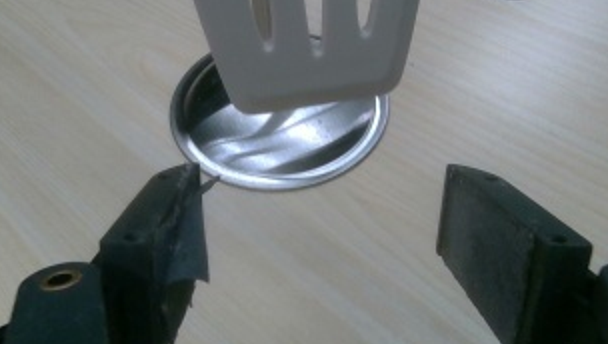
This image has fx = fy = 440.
Question: Estimate how far from the lens the spot at pixel (441, 9) is.
Answer: Approximately 0.361 meters.

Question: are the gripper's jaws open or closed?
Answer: open, spread apart

Question: Estimate depth: the spot at pixel (523, 157).
Answer: Around 0.272 meters.

Question: What's the distance from my viewpoint to the table @ (9, 75)?
Answer: 0.316 meters from the camera.

Question: Tell me: the spot at pixel (167, 259) or the spot at pixel (301, 305), which is nearer the camera?
Answer: The spot at pixel (167, 259) sits closer.

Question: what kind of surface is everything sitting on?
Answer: it's a light, wood-grain surface, like a tabletop.

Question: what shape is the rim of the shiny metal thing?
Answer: its rim is round.

